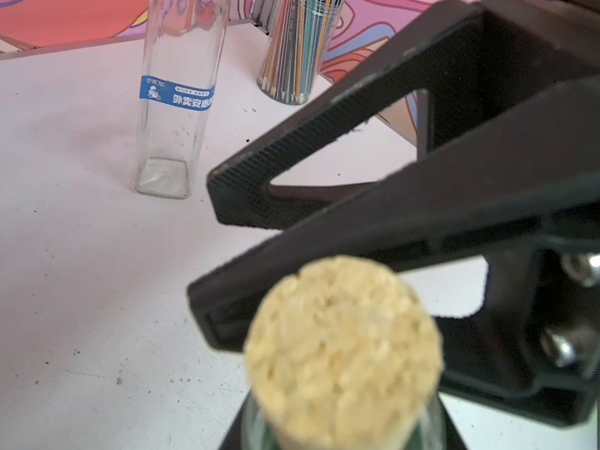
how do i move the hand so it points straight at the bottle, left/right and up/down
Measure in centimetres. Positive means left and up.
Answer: [10.6, 5.4]
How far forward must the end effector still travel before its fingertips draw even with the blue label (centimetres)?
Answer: 24.5
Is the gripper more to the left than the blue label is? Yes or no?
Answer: no
